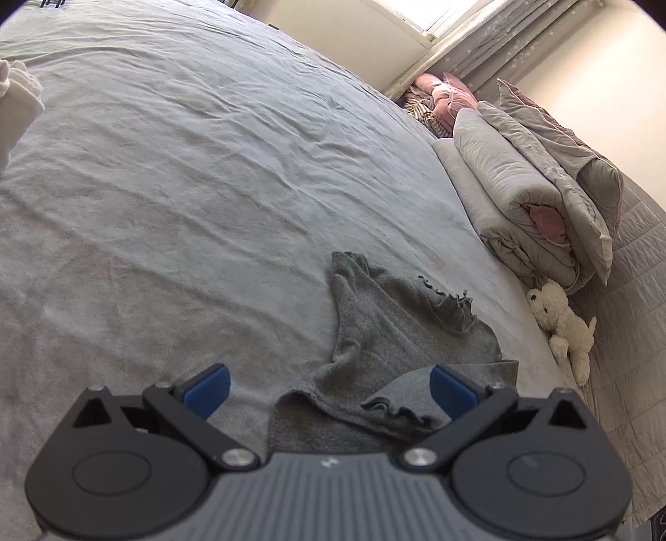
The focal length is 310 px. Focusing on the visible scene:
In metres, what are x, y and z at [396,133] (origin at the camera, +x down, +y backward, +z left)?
(-0.467, -0.814, -0.200)

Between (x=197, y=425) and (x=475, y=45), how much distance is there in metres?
2.56

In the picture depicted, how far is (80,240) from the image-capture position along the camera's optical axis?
0.499 feet

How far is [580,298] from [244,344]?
114.0 cm

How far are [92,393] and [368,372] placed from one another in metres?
0.20

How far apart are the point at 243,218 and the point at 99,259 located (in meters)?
0.13

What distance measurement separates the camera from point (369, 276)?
0.32 meters

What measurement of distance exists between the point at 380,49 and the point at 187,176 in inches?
90.61

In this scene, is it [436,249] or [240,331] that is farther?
[436,249]

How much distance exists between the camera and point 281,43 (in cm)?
82.3

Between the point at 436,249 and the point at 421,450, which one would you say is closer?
the point at 421,450

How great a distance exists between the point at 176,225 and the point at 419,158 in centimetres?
78.1

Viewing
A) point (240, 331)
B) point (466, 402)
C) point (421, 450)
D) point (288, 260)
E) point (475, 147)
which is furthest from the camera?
point (475, 147)

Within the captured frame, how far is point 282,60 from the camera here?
25.90 inches

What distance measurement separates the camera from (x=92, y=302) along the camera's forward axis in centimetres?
14.2

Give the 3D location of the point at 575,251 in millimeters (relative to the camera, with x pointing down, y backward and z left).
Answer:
(-129, -730, -763)

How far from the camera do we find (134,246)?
177mm

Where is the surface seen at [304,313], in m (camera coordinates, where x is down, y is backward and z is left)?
(0.016, -0.240, 0.018)

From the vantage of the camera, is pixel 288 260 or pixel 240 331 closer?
pixel 240 331

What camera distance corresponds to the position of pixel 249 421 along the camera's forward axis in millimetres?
167

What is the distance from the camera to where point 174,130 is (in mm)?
262

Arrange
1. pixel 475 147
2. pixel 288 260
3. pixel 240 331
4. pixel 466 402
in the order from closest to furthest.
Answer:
pixel 466 402, pixel 240 331, pixel 288 260, pixel 475 147

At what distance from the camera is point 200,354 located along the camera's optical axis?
0.17 metres
